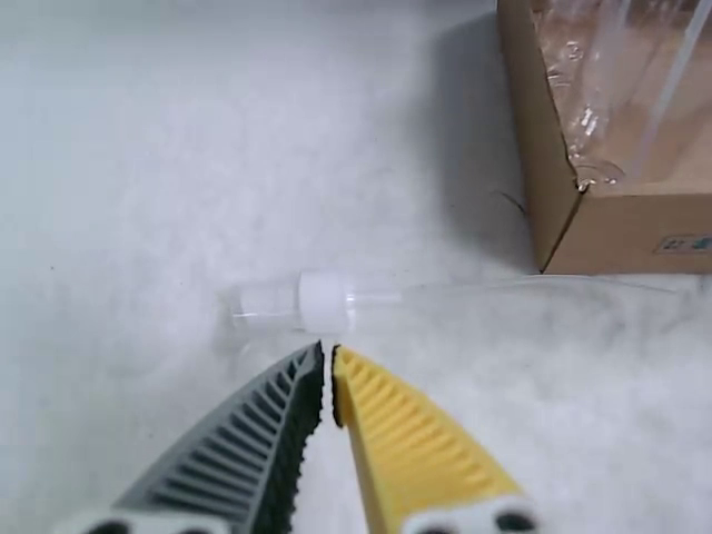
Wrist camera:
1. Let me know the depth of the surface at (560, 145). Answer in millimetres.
160 millimetres
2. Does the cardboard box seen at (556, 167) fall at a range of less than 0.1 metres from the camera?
no
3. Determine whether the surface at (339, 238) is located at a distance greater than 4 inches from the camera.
yes
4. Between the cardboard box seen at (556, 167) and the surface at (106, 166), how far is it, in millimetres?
195 millimetres
